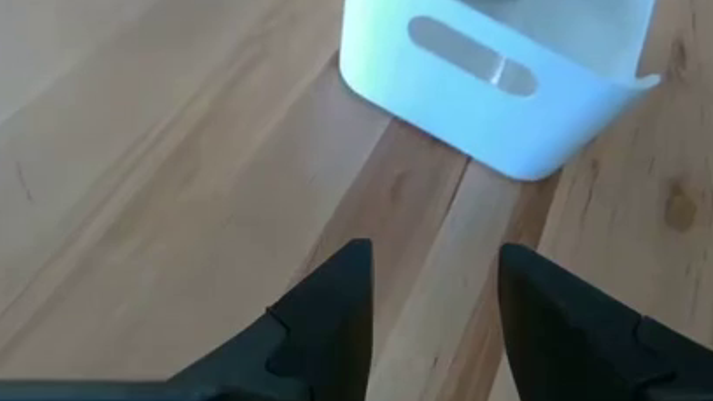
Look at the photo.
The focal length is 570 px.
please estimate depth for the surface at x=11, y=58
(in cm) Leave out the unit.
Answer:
25.5
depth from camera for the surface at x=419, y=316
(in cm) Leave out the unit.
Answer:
22.9
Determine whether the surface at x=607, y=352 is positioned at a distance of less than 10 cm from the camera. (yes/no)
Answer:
Yes
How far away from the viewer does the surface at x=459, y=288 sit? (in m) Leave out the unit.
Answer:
0.239
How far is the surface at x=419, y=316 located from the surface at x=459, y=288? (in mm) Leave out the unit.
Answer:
23
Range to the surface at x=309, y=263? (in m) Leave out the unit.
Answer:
0.232
